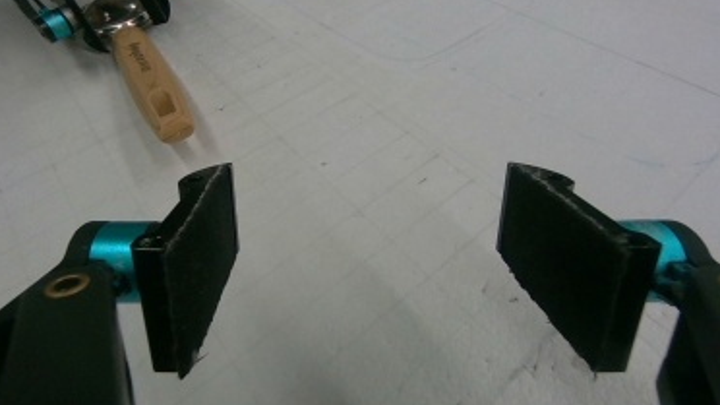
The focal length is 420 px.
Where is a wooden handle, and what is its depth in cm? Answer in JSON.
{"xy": [157, 93], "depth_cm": 19.4}
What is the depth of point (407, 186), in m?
0.175
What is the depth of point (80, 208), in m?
0.183
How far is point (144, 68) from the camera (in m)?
0.210
